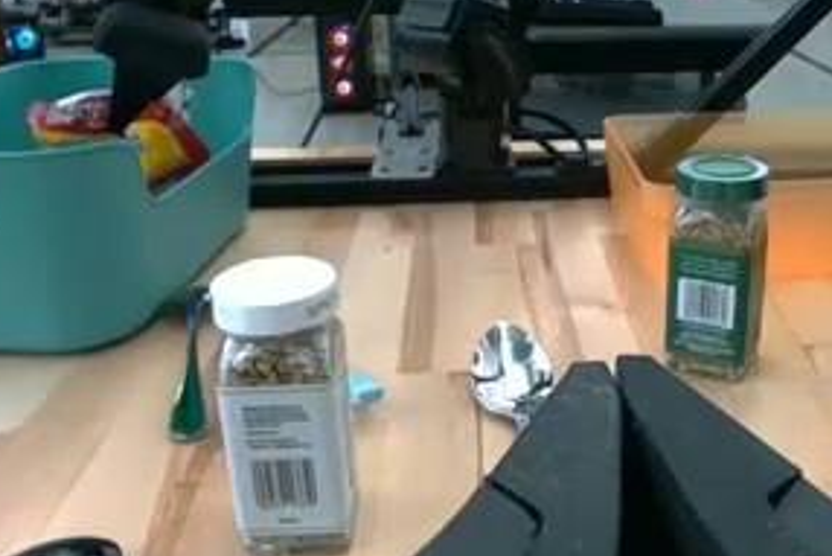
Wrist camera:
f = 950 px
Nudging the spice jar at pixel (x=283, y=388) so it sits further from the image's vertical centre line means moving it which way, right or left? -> left
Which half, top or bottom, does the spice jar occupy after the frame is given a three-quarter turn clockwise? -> bottom
